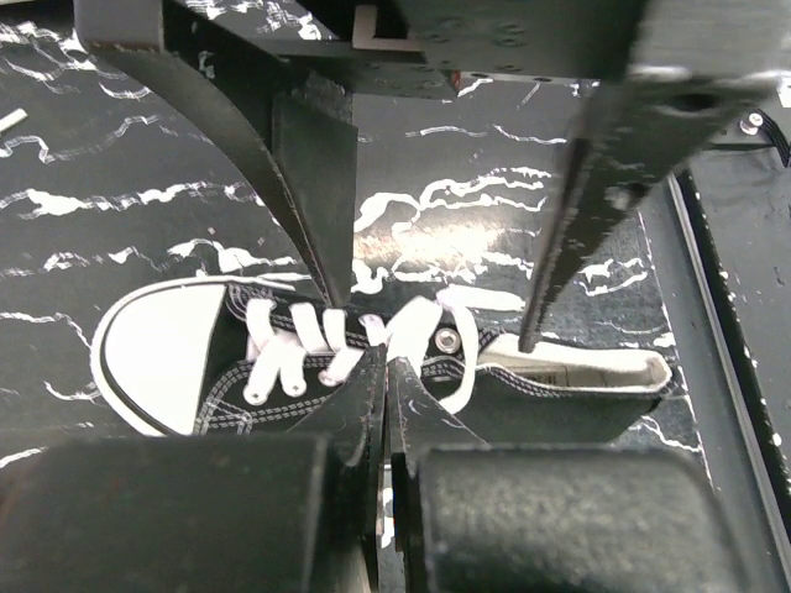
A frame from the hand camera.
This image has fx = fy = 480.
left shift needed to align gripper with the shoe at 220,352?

yes

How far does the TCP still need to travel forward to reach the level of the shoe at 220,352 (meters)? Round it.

0.04 metres

